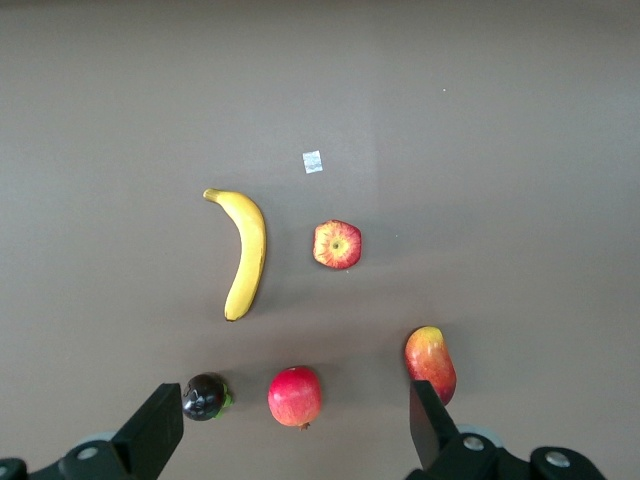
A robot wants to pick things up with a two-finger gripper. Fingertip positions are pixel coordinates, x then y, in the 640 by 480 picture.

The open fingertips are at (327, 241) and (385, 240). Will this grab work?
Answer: No

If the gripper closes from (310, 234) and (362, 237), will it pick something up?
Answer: Yes

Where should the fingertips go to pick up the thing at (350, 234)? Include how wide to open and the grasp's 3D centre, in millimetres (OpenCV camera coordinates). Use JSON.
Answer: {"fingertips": [[307, 241], [366, 243]], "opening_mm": 82, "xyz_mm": [19, -2, 538]}

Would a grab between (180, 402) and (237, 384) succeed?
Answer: Yes

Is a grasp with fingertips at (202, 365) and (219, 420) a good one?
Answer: Yes

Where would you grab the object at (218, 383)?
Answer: [[183, 376], [230, 411]]

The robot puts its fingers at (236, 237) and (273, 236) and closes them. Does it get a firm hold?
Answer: Yes

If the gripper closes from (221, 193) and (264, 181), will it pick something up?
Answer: No

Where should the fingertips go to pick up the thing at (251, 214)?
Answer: [[236, 252], [275, 245]]

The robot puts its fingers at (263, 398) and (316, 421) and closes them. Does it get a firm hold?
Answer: Yes

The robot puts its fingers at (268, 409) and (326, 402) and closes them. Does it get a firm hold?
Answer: Yes

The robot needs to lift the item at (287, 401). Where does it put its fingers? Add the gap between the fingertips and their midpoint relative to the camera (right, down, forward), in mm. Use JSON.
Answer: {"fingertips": [[264, 392], [327, 398]], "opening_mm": 90, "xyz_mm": [-38, 214, 548]}

